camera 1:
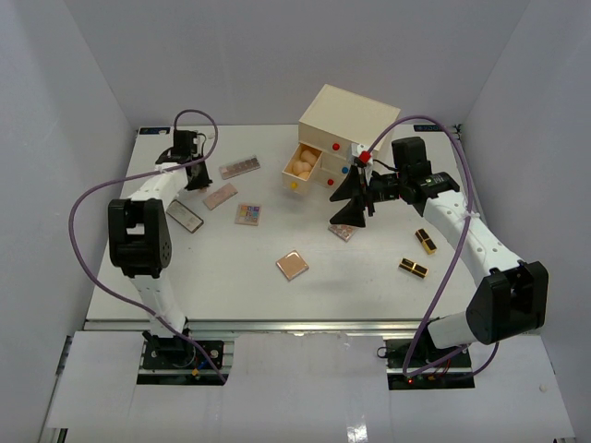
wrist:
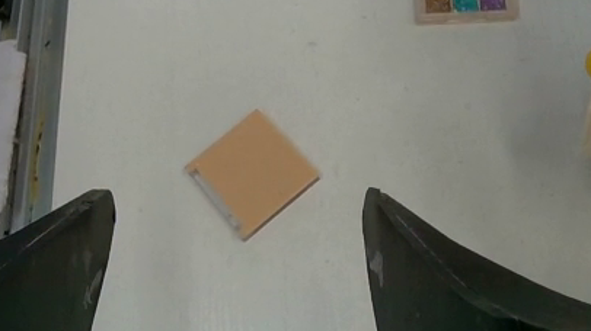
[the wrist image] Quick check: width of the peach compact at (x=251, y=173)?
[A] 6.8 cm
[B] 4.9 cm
A
